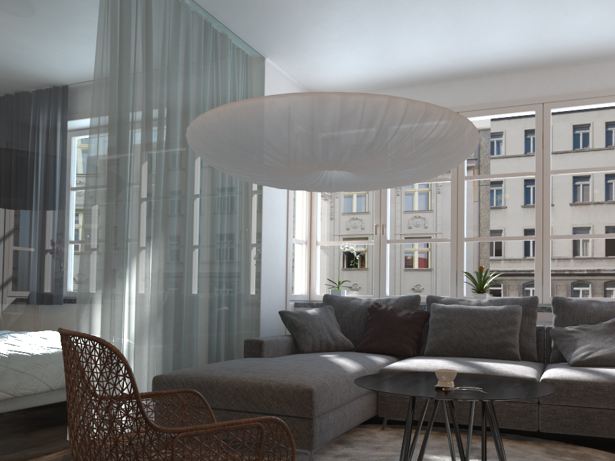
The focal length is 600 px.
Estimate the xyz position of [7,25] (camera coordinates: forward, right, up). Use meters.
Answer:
(2.75, -1.32, 0.90)

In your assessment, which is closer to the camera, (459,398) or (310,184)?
(459,398)

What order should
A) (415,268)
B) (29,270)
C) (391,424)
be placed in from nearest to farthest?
(29,270)
(391,424)
(415,268)

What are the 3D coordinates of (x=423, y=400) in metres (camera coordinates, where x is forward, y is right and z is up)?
(3.55, 0.71, -1.04)

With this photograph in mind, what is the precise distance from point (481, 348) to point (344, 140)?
2.20m

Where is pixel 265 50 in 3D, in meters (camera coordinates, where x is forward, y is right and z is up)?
(4.83, -0.33, 1.41)

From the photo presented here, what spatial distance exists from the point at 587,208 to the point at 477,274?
55137 millimetres

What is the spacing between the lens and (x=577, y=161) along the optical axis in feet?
182

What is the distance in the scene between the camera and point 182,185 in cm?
386

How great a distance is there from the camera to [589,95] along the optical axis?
480cm

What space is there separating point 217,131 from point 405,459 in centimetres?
162

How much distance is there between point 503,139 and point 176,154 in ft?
196

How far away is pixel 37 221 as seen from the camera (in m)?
2.82

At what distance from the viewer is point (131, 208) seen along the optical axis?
134 inches

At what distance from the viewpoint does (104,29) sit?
10.9 ft

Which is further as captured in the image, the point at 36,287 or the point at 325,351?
the point at 325,351

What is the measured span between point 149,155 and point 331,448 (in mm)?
1994

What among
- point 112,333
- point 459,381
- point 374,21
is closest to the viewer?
point 459,381

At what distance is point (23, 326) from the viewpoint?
107 inches

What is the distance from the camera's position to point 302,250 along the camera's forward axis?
23.2 m

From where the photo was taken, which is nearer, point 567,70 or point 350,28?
point 350,28

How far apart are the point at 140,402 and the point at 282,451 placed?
1647mm

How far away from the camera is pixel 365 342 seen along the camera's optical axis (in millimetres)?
4395
